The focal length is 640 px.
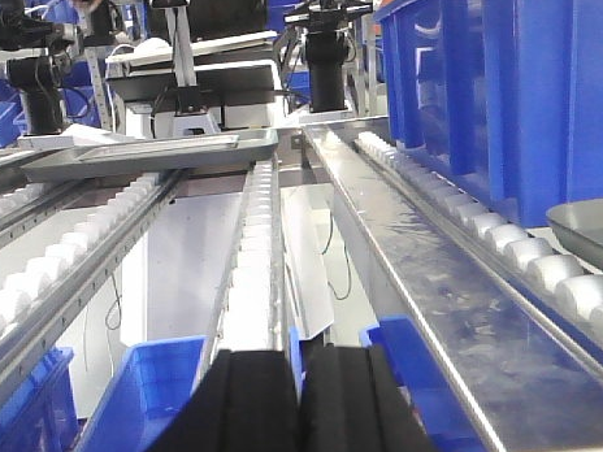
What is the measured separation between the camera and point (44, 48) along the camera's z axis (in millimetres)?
1245

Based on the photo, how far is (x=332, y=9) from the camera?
48.02 inches

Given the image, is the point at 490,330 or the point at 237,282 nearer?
the point at 490,330

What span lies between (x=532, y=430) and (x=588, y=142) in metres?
0.241

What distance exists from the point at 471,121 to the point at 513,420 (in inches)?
12.87

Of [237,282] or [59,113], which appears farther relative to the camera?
[59,113]

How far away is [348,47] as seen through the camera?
1.266m

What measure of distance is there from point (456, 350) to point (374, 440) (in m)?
0.177

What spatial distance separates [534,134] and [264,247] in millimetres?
187

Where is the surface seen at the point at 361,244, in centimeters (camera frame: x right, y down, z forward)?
(3.7, 1.1, 39.2)

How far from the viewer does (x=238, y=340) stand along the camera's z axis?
291 mm

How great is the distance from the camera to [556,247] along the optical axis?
0.399 metres

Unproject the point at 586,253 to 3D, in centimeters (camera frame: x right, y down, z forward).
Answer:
(14.1, 1.4, 32.1)

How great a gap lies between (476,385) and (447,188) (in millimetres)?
357

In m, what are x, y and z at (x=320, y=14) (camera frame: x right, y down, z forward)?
(0.036, -0.402, 1.224)

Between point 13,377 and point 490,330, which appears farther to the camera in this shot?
point 13,377

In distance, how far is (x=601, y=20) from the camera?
365mm

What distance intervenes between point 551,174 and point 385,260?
0.148 m

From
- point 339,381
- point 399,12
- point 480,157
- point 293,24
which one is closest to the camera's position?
point 339,381

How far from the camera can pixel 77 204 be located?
2.825 ft

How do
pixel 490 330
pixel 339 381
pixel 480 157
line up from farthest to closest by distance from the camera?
pixel 480 157, pixel 490 330, pixel 339 381

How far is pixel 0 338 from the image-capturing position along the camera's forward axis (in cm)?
35.4

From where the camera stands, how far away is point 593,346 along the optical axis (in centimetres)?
26.0
